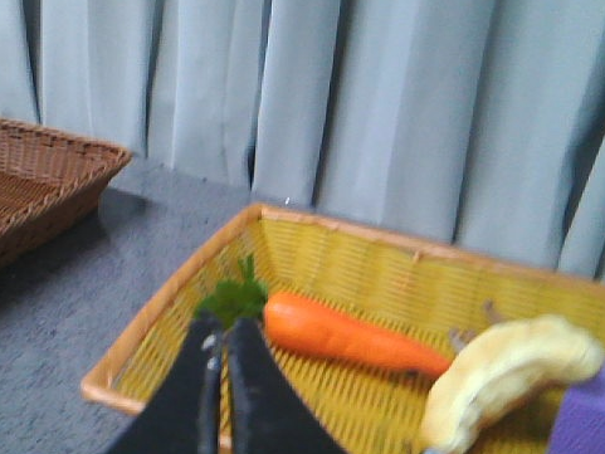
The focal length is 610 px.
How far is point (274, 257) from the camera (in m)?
0.561
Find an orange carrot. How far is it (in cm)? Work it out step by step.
Location: (302, 326)
Endpoints: (262, 311), (440, 375)
Span in the image = √((440 - 262)² + (375 - 311)²) = 189 px
Physical span ≈ 13.1 cm
Depth = focal length · physical span / span in the image = 610 · 13.1 / 189 = 42.3 cm
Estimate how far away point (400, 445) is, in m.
0.393
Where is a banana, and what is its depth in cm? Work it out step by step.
Location: (521, 357)
Endpoints: (422, 423), (580, 328)
Span in the image = √((580 - 422)² + (423 - 328)²) = 184 px
Physical span ≈ 11.1 cm
Depth = focal length · physical span / span in the image = 610 · 11.1 / 184 = 36.8 cm
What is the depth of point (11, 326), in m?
0.482
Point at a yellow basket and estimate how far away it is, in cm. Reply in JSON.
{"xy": [420, 288], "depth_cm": 51.5}
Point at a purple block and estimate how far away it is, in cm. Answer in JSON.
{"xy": [585, 439], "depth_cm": 36.2}
